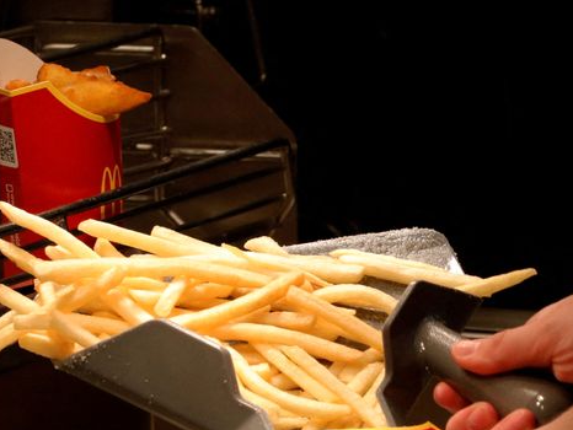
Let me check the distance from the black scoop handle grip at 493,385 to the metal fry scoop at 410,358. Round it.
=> 6 cm
